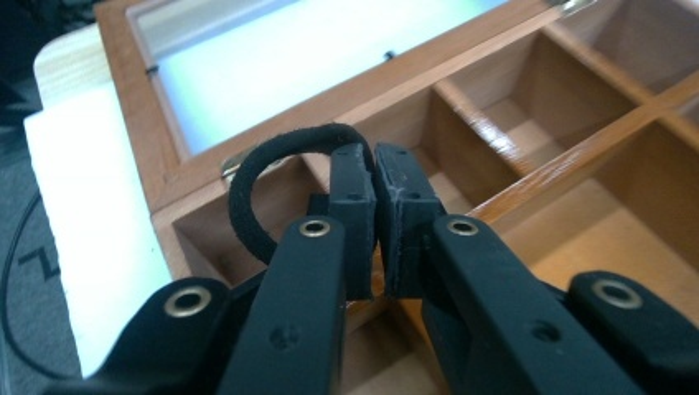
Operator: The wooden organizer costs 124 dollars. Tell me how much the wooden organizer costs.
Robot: 124 dollars
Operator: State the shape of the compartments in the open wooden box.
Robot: The compartments are rectangular.
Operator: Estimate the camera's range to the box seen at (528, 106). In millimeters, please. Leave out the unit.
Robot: 197
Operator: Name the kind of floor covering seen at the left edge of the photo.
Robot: Grey carpet
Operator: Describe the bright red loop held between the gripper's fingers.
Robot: The loop held between the fingers is black, not red.
